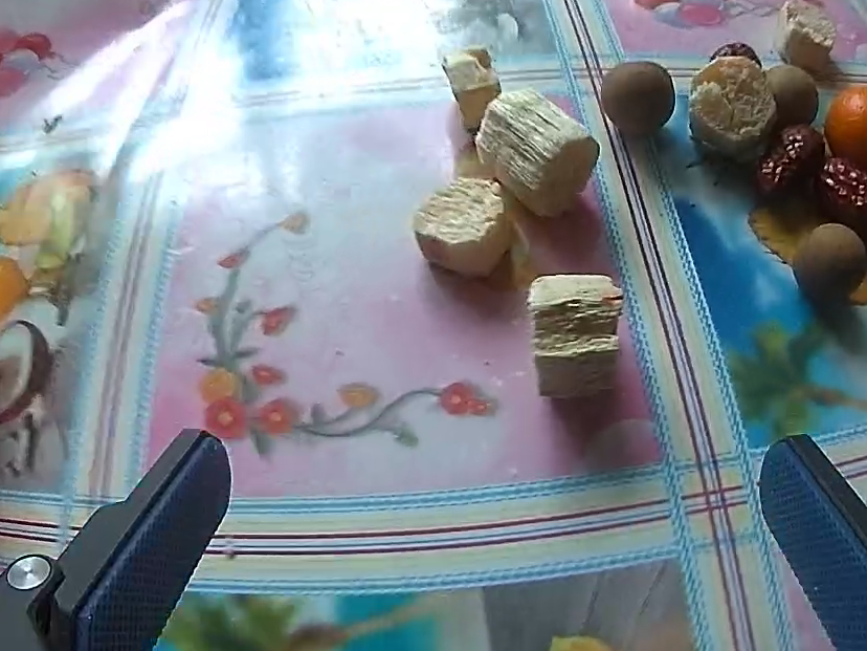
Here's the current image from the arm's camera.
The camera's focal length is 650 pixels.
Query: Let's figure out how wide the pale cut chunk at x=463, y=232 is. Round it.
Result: 2 cm
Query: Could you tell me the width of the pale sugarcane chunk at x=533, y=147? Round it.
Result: 3 cm
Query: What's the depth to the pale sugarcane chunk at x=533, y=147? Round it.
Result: 16 cm
